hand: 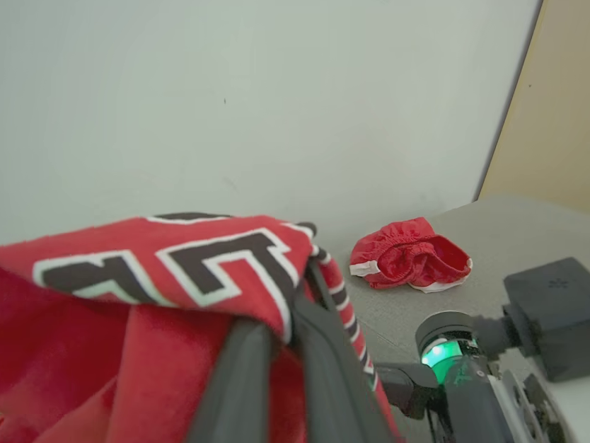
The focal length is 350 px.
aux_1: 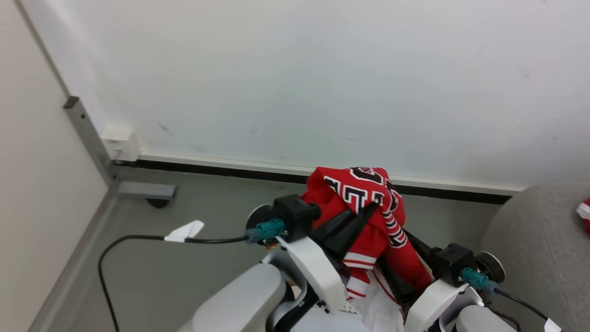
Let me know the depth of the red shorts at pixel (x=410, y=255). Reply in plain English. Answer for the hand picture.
Looks like 54.0 centimetres.
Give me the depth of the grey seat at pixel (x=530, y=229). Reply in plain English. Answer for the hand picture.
Depth: 78.1 centimetres.
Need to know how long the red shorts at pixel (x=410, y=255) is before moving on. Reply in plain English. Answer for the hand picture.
That's around 18.2 centimetres.
